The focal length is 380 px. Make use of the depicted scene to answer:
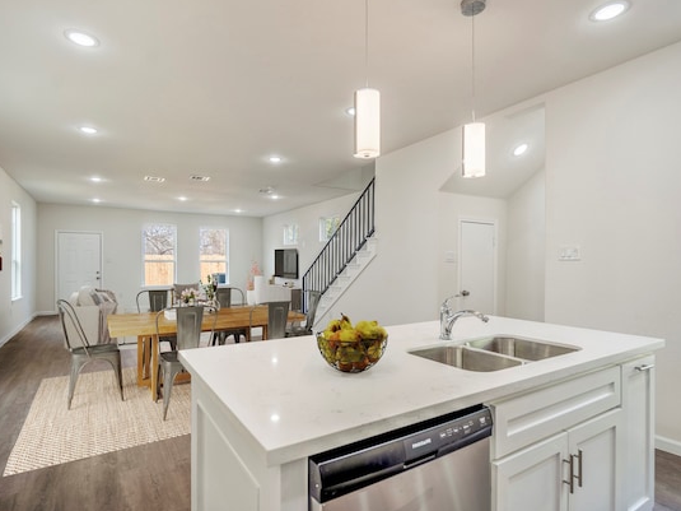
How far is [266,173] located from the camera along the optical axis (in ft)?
19.8

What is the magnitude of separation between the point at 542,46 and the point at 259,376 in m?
2.72

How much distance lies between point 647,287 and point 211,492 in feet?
9.90

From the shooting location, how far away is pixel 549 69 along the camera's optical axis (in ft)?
9.44

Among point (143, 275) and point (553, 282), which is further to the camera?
point (143, 275)

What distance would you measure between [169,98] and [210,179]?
3.19 metres

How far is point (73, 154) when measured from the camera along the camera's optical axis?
486cm

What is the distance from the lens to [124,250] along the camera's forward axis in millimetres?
9554

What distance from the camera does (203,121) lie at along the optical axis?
3807mm

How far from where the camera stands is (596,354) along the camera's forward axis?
5.39ft

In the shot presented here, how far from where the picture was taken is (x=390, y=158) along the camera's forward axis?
197 inches

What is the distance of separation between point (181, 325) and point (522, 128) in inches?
149

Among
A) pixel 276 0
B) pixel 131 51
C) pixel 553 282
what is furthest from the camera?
pixel 553 282

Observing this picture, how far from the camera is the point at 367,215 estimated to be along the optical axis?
6458 mm

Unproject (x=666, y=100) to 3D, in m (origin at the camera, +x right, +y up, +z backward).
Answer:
(2.20, 1.05, -2.63)

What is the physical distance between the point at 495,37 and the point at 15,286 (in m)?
8.05

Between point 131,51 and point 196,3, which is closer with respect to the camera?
point 196,3

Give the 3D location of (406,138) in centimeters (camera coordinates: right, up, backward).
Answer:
(75, 134, -438)

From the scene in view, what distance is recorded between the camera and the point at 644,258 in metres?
2.73

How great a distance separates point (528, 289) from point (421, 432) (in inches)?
171

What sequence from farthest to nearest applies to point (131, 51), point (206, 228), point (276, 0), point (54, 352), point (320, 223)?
point (206, 228) → point (320, 223) → point (54, 352) → point (131, 51) → point (276, 0)

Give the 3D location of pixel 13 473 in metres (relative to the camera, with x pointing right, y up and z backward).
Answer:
(-2.01, -1.34, -2.28)

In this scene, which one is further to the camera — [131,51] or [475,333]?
[131,51]
